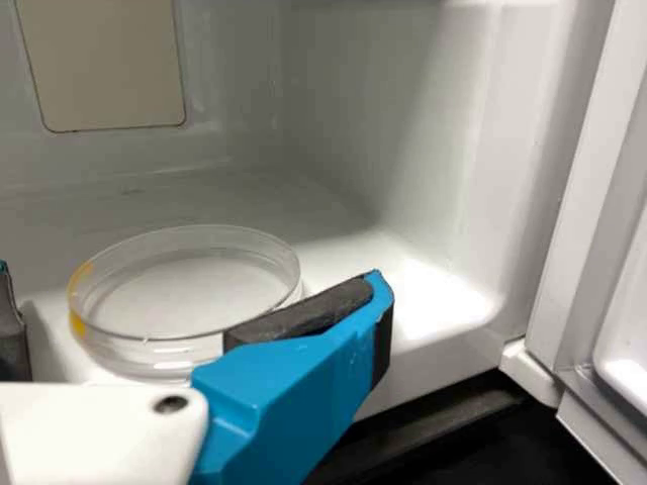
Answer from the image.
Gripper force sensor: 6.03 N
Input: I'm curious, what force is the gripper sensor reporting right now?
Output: 6.03 N
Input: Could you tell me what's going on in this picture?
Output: A blue and white gripper with dark pads is positioned around a clear round dish inside a white, open-doored compartment.
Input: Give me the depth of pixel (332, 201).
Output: 0.314 m
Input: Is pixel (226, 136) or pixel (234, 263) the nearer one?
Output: pixel (234, 263)
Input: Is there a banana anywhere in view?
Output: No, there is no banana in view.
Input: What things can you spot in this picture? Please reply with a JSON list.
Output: ["clear round dish", "blue and white gripper with dark pads", "white compartment interior", "beige panel on the back wall", "open door"]
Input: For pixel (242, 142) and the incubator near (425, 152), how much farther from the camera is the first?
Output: 0.165 m
